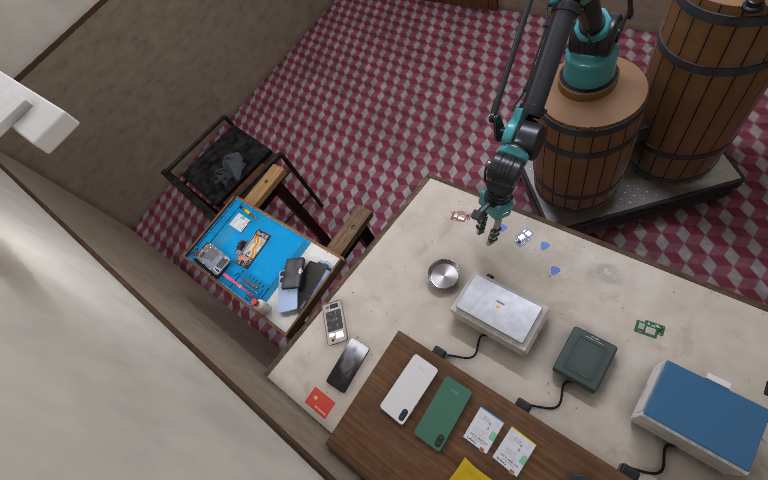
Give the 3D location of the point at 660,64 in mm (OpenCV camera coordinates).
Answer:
(964, -612, 1443)

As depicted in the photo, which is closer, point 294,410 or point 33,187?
point 294,410

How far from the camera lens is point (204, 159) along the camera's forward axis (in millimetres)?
2364

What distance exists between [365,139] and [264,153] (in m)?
0.743

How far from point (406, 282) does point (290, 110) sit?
221.3 centimetres

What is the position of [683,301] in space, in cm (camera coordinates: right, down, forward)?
(78.1, 16.0, 107.9)

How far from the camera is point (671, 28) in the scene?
1337 millimetres

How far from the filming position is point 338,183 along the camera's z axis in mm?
2623

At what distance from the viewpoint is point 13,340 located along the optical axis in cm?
55.7

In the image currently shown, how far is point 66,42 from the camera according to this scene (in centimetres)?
228.4

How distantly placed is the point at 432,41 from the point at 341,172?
1219 millimetres

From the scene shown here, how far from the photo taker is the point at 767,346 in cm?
98.5

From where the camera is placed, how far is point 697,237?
1859mm

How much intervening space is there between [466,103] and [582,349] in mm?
1936

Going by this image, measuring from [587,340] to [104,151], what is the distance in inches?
115.30

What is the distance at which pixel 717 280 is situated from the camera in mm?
1758

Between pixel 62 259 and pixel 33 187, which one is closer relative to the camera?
pixel 62 259

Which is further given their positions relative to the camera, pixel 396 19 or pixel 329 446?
pixel 396 19

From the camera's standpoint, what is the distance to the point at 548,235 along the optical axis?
1.267 metres

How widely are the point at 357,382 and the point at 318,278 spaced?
0.378 m

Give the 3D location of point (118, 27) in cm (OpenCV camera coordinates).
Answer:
(-156.7, -125.5, 244.3)

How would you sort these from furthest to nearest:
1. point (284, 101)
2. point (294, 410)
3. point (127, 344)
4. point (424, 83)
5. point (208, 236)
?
point (284, 101), point (424, 83), point (208, 236), point (294, 410), point (127, 344)

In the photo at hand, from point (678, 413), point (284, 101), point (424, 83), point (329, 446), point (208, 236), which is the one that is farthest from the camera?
point (284, 101)
